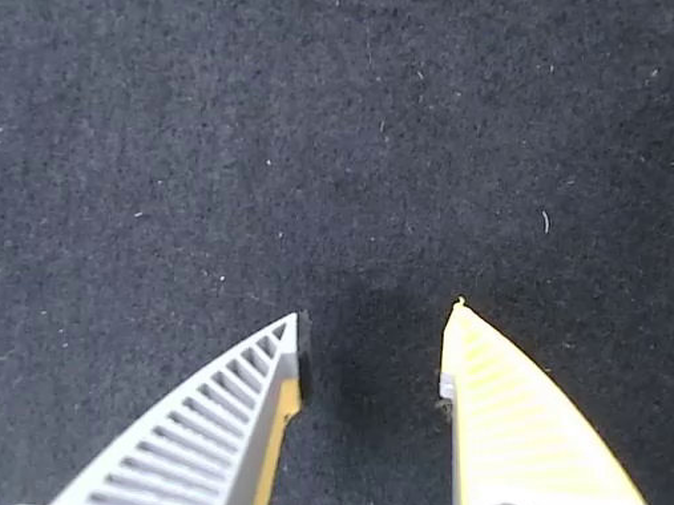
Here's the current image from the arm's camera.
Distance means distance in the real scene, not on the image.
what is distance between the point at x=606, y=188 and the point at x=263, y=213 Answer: 8.3 cm.
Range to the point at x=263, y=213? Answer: 14.9 cm.
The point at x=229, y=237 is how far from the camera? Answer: 14.9 cm.
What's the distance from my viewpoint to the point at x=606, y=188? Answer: 14.3 cm.
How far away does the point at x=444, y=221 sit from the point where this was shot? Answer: 14.5 cm.
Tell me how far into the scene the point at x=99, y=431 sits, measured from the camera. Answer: 14.8 cm.
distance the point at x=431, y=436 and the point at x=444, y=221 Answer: 5.1 cm.
